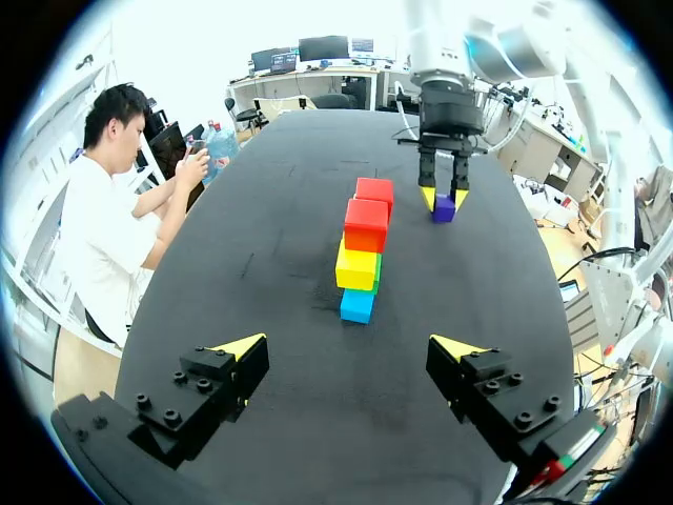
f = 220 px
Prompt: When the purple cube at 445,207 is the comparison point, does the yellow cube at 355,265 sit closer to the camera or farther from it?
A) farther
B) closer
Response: B

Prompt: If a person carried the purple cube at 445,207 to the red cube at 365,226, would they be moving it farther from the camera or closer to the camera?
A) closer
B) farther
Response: A

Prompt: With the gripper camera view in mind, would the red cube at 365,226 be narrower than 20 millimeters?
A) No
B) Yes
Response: A

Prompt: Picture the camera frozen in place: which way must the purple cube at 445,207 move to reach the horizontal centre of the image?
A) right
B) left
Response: B

